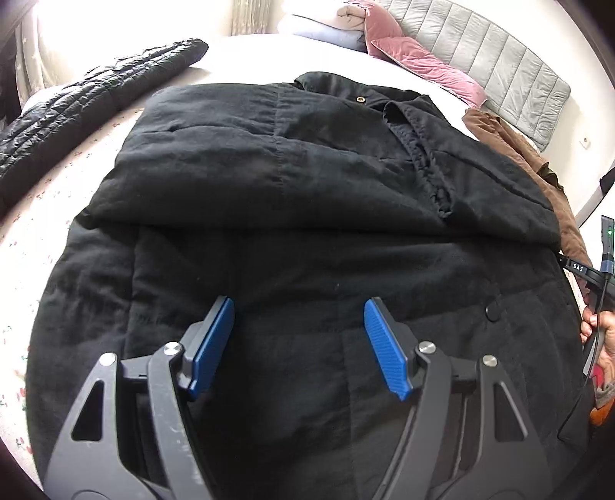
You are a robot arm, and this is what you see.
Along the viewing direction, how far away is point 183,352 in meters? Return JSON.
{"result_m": 0.071}
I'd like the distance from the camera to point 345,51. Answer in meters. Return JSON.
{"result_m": 0.857}
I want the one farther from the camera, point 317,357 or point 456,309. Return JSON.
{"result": "point 456,309"}
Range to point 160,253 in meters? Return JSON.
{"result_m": 0.106}
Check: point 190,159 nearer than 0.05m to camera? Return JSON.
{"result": false}
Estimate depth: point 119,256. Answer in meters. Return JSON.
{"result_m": 0.096}
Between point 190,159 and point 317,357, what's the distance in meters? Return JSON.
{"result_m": 0.126}
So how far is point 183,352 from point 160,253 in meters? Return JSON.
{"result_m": 0.056}
